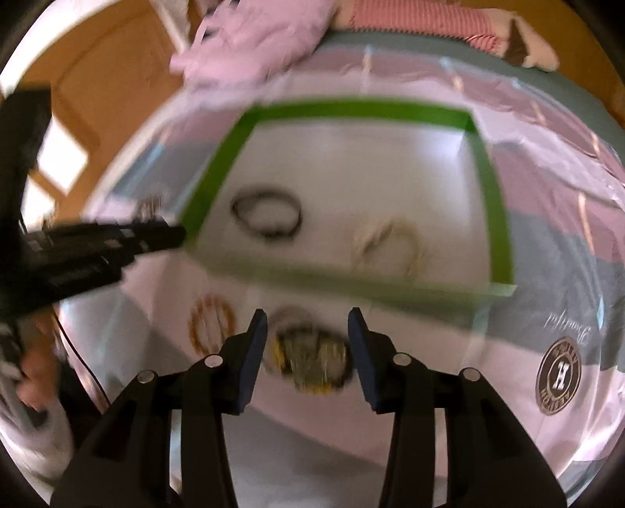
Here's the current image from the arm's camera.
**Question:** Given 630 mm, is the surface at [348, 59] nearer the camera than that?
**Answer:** Yes.

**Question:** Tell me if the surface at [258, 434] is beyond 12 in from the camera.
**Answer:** No.

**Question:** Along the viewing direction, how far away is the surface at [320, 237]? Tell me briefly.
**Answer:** The surface at [320, 237] sits 23.9 cm from the camera.

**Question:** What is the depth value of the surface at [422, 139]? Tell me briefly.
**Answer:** The distance from the camera to the surface at [422, 139] is 24.5 cm.

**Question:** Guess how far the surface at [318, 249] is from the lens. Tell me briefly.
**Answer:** Along the camera's viewing axis, the surface at [318, 249] is 23.3 cm out.

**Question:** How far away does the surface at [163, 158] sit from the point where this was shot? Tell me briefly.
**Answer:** From the lens, the surface at [163, 158] is about 39.6 cm away.

